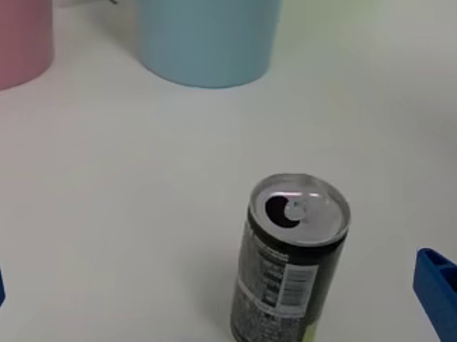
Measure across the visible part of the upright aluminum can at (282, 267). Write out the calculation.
Physical size ≈ 5.1 cm
Edge pixels: (238, 259), (333, 278)
Apparent size = √((333 - 238)² + (278 - 259)²) = 97 px
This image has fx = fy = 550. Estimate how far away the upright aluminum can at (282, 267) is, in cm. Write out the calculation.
Depth = focal length × physical size / apparent size = 550 × 5.1 / 97 = 28.9 cm
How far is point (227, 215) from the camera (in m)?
0.419
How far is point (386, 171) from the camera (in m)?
0.477
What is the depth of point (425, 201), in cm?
44.6
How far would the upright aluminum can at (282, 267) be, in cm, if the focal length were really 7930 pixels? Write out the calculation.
Depth = focal length × physical size / apparent size = 7930 × 5.1 / 97 = 416.9 cm
